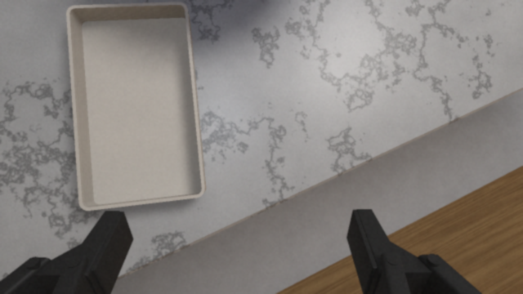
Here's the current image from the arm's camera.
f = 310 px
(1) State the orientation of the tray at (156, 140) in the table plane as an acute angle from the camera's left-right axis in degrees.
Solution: 84
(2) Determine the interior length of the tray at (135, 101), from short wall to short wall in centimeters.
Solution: 11.7
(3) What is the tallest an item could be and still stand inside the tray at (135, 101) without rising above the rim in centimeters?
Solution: 1.6
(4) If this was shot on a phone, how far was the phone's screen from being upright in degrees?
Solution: 81
